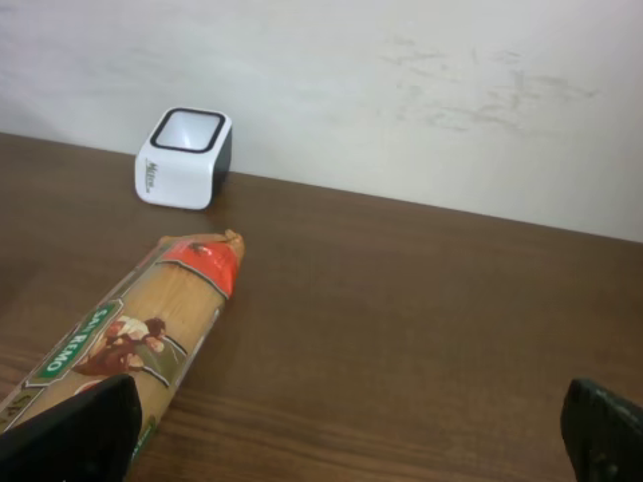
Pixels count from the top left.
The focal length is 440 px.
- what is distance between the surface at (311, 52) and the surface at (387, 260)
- 28.6 centimeters.
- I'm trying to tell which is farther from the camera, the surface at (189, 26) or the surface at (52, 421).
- The surface at (189, 26).
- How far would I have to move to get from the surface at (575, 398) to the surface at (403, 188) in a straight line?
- 54.8 centimeters.
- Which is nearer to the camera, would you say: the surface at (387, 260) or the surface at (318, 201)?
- The surface at (387, 260).
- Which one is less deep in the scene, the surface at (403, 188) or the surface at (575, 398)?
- The surface at (575, 398).
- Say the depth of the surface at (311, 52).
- 55.4 centimeters.
